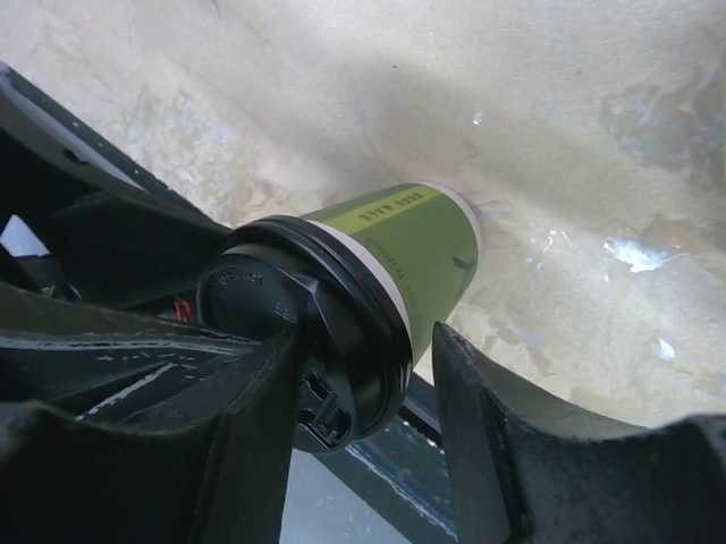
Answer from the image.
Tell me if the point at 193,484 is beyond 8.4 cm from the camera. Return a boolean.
False
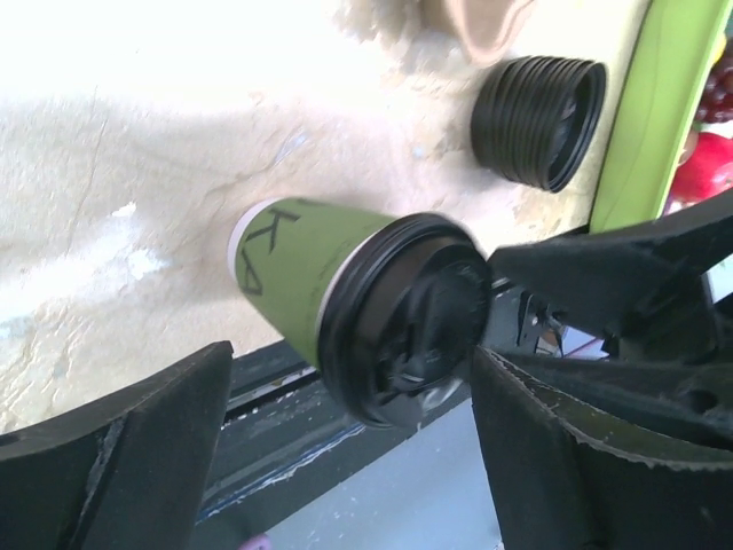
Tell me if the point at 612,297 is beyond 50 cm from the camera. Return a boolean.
False
